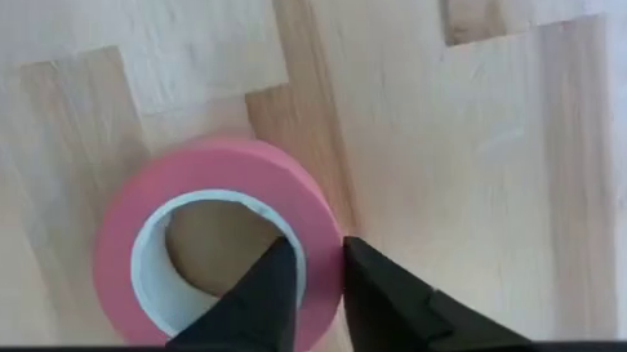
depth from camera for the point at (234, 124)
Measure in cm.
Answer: roughly 12 cm
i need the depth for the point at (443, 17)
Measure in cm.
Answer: roughly 12 cm
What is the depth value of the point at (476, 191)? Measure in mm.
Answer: roughly 126 mm
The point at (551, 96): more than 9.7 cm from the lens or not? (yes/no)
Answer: yes
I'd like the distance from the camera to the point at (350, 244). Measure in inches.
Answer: roughly 4 in
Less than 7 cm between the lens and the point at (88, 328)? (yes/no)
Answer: no
